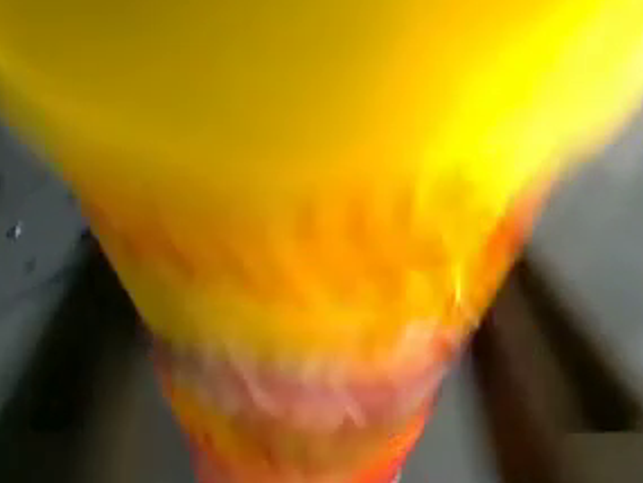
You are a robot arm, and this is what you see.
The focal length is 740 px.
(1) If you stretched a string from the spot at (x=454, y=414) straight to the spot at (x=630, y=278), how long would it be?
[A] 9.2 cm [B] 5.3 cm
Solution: A
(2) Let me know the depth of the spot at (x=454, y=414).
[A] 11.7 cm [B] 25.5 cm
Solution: B
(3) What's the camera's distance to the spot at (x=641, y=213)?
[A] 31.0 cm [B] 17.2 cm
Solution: A
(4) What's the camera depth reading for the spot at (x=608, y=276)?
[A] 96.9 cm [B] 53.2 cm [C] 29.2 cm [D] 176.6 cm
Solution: C
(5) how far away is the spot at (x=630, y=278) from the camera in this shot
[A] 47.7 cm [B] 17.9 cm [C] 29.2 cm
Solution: C
